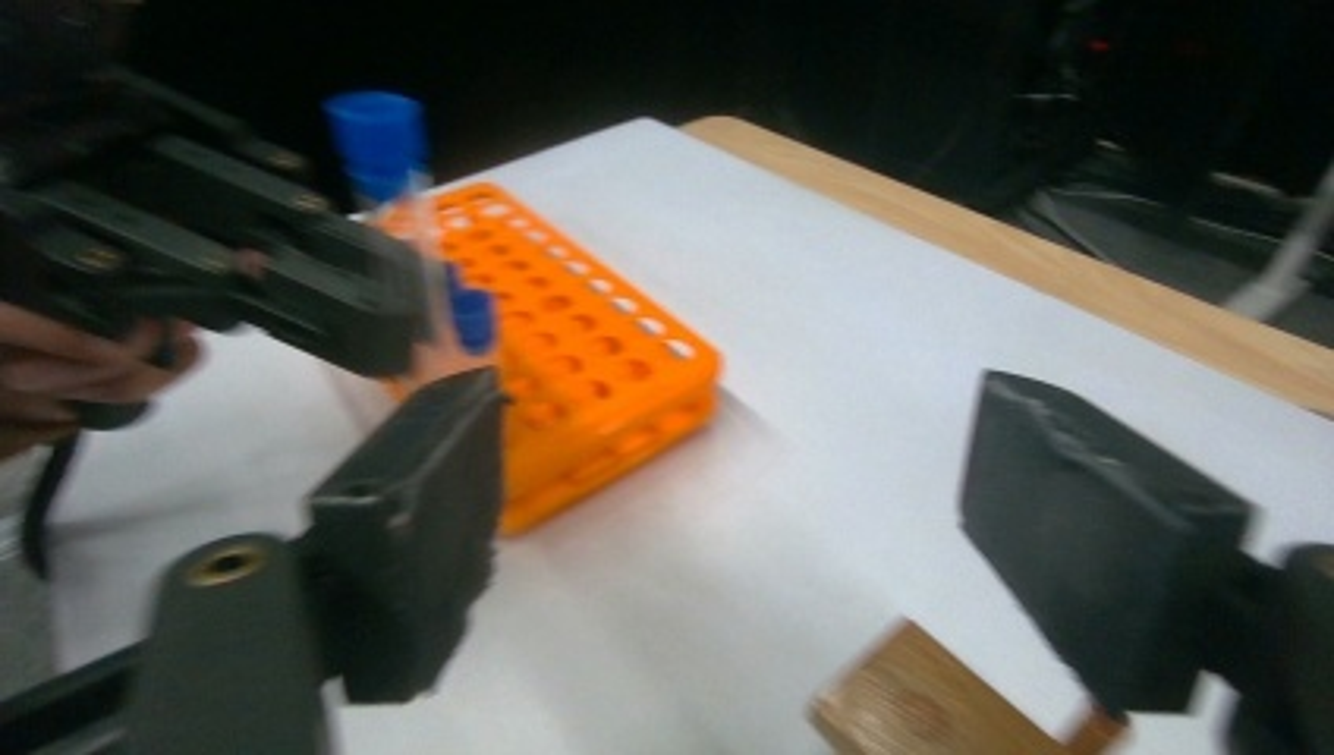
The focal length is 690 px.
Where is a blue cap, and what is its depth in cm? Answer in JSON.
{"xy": [375, 127], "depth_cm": 14.1}
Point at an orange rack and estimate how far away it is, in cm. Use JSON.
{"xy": [608, 369], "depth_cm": 30.4}
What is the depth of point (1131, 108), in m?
1.753
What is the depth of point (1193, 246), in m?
1.592
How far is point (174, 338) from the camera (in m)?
0.185
